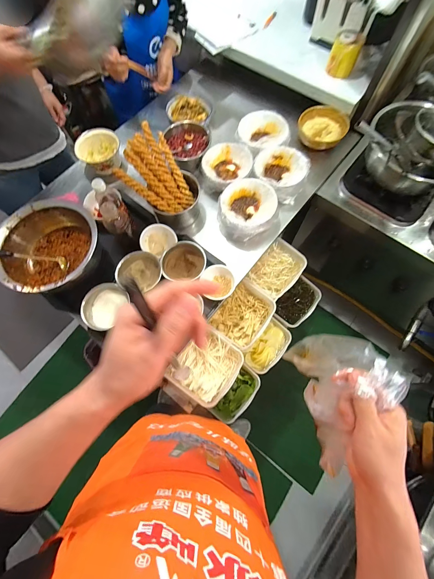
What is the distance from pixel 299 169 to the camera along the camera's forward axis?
83.6cm

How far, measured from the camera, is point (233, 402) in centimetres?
88.5

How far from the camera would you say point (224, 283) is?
2.535 ft

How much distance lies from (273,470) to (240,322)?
0.98 m

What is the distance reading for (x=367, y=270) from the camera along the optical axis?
52.95 inches

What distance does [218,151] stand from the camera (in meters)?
0.89

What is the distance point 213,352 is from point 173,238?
392 mm

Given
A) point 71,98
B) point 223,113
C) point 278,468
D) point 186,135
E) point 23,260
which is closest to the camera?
point 23,260

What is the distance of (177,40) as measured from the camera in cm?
97.3

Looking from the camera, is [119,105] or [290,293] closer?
[290,293]

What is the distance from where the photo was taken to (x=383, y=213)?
35.01 inches

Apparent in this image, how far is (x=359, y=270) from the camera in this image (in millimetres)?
1376

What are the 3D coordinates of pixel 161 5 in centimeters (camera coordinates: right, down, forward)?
(-20.1, -102.4, 91.3)

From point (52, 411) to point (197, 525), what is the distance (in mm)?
212

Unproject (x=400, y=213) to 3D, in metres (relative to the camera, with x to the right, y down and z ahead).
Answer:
(0.632, -0.262, 0.872)

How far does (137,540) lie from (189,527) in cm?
6.2

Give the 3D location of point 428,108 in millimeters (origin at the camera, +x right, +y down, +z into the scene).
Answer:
(642, -550, 768)

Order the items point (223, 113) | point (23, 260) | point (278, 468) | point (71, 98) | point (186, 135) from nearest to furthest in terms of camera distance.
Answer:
point (23, 260) < point (186, 135) < point (223, 113) < point (278, 468) < point (71, 98)

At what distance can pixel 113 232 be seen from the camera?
709mm

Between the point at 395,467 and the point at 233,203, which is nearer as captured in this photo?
the point at 395,467

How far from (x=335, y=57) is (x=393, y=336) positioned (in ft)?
4.07

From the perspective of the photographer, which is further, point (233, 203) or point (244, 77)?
point (244, 77)

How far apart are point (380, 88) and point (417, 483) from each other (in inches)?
57.13
